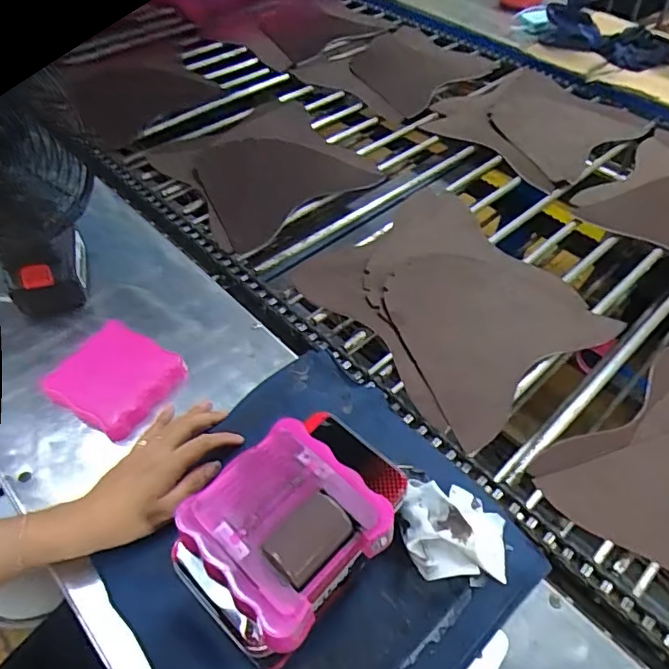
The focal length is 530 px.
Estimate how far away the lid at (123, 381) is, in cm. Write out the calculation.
Edges: (76, 417), (155, 341)
Actual span ≈ 11.4 cm
Span in the image = √((155 - 76)² + (417 - 341)²) = 110 px
Depth = focal length × actual span / span in the image = 530 × 11.4 / 110 = 54.9 cm
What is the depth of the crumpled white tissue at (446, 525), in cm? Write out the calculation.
Edges: (400, 527), (504, 527)
Actual span ≈ 8.8 cm
Span in the image = 504 - 400 = 104 px
Depth = focal length × actual span / span in the image = 530 × 8.8 / 104 = 44.8 cm
